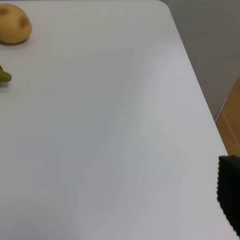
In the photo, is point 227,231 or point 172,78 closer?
point 227,231

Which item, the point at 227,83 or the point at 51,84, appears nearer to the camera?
the point at 51,84

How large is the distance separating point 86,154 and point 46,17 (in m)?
0.312

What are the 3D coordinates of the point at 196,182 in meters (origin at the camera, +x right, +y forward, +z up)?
(0.090, 0.362, -0.074)

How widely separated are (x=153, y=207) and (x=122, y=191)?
3.9 cm

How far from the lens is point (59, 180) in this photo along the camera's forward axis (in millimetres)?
354

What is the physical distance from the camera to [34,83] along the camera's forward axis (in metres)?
0.454

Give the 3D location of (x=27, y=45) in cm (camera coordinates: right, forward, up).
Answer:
(-15.4, 51.0, 12.4)

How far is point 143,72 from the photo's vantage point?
19.06 inches

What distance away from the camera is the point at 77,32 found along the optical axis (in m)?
0.540

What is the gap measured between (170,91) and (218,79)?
0.535 metres

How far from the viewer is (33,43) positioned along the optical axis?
513 mm

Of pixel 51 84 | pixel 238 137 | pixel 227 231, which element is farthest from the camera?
pixel 238 137

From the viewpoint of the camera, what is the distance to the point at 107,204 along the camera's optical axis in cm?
33.8

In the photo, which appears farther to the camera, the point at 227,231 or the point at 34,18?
the point at 34,18

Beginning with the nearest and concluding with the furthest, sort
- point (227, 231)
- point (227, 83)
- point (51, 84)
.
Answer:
point (227, 231) → point (51, 84) → point (227, 83)

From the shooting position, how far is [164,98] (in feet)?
1.475

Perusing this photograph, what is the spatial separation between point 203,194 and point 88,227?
13.5 cm

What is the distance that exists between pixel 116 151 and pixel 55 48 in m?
0.227

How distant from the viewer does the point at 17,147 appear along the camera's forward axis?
37.9cm

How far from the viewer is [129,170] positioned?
0.368 m

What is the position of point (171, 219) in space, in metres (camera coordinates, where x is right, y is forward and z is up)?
(0.055, 0.332, -0.108)

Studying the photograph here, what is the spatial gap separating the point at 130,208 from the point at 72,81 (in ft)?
0.708
